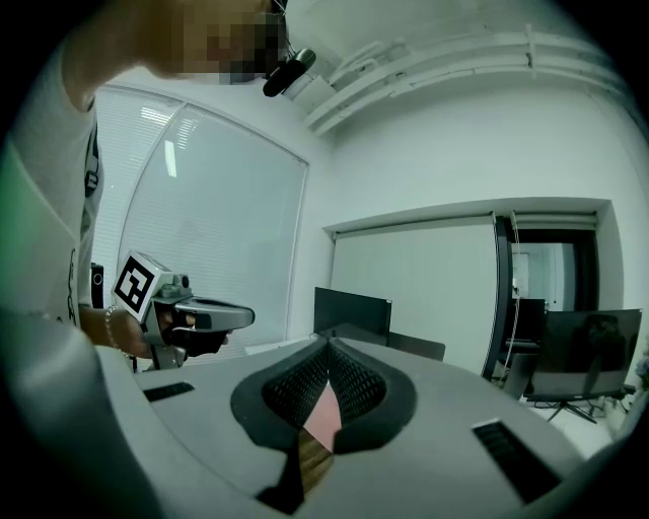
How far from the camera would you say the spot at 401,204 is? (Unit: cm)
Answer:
99.2 cm
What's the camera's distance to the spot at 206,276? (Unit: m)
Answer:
0.857 m
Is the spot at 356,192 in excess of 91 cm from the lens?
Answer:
yes
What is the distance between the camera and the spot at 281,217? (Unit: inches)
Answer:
49.3 in
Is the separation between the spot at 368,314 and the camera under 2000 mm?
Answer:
yes
